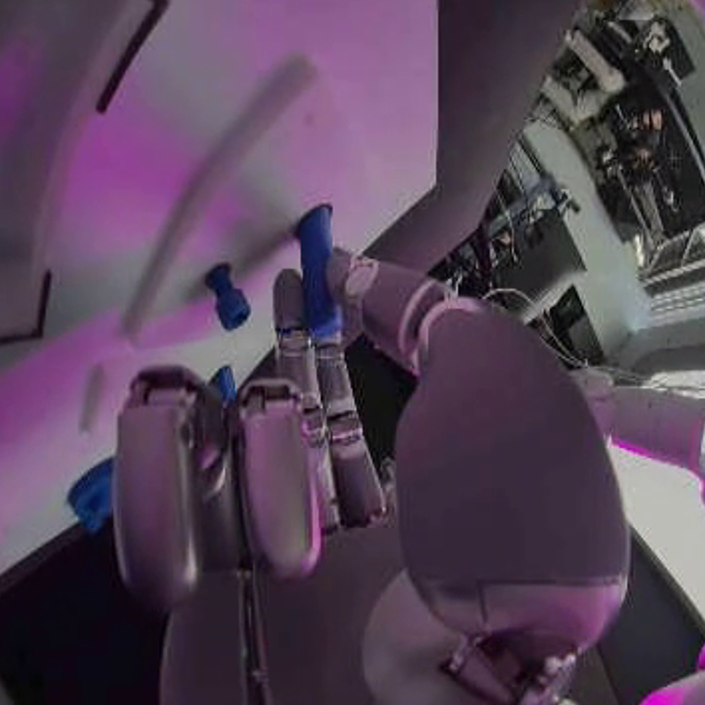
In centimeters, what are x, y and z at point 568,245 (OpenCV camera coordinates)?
(114.6, -48.4, 109.3)

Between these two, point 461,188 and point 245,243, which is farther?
point 461,188

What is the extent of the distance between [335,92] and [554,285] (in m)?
1.540

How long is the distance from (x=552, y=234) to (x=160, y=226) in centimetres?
163.1

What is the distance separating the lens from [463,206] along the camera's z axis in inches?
12.81

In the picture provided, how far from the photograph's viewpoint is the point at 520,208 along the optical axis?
1.121 metres

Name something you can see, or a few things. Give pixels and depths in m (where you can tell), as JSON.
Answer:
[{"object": "board", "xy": [178, 70]}, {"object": "long blue peg", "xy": [317, 267], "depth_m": 0.120}]

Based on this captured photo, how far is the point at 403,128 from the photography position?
0.119m

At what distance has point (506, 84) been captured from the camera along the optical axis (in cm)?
12.9

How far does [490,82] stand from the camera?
120 mm

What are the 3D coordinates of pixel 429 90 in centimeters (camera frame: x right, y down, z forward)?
(3.4, -10.3, 10.3)

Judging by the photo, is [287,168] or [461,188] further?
[461,188]

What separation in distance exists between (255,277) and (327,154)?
0.062 m

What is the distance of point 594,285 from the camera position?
7.253ft

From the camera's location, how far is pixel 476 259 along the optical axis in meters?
0.731

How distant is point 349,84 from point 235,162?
0.149 feet

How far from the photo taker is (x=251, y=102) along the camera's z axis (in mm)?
64
